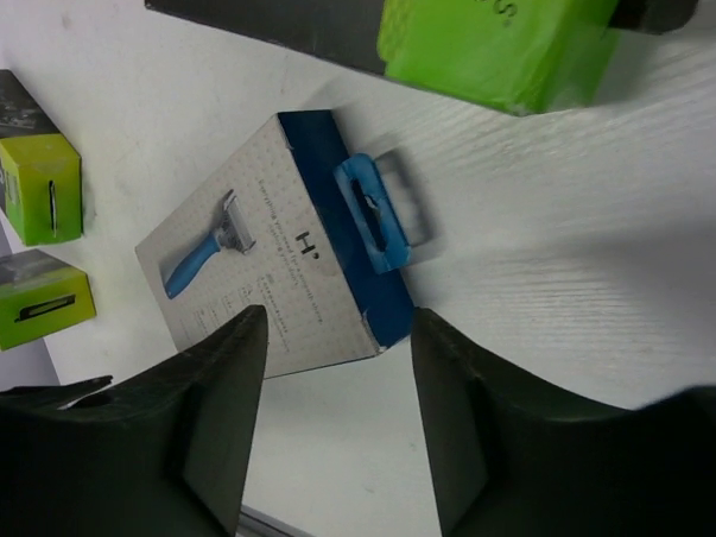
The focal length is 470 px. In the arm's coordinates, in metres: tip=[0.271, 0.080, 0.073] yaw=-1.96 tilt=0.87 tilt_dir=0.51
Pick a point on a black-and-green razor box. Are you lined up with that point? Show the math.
Black-and-green razor box: pixel (26, 163)
Spot straight below the gripper: (447, 250)
Error right in the picture ≈ -0.391 m
Error up in the picture ≈ -0.007 m, ignoring height (the point only appears above the landing spot because of the viewpoint)
Picture right, in the arm's axes = (cos(yaw), sin(yaw)) = (cos(-1.96), sin(-1.96)) = (-0.379, -0.925)
Picture up, in the arm's axes = (-sin(yaw), cos(yaw)) = (0.925, -0.379)
Move = error right * picture right + error up * picture up = -0.391 * (-0.379, -0.925) + (-0.007) * (0.925, -0.379) = (0.142, 0.364) m
New position = tip + move = (0.271, 0.080) + (0.142, 0.364) = (0.413, 0.444) m
Distance to move = sqrt(0.142^2 + 0.364^2) = 0.391 m
Lined up (within 0.02 m)? 0.391 >= 0.02, so no
